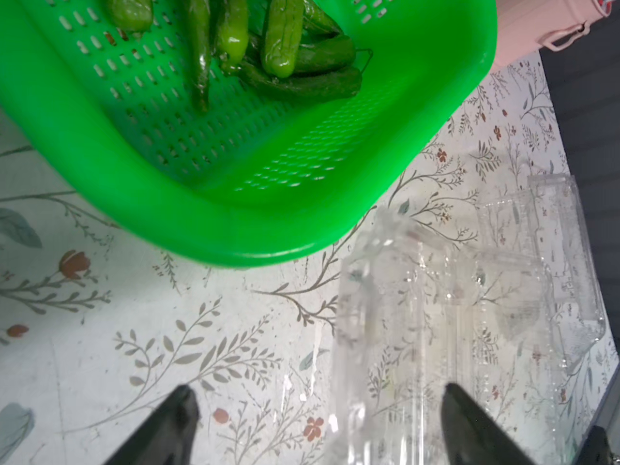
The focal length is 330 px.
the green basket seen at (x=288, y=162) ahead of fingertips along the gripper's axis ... 11.0 cm.
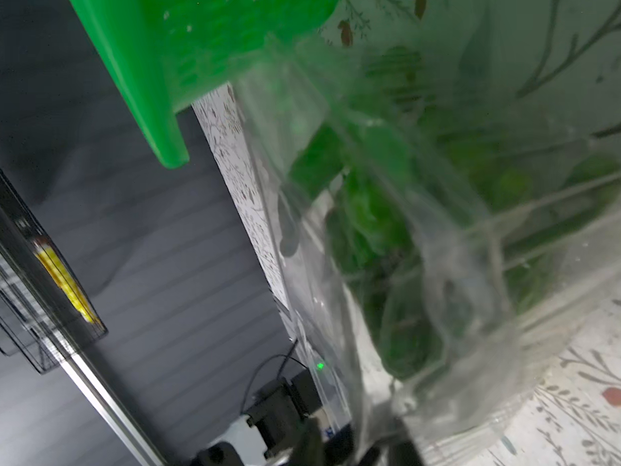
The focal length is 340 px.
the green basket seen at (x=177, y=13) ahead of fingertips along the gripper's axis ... 5.1 cm.
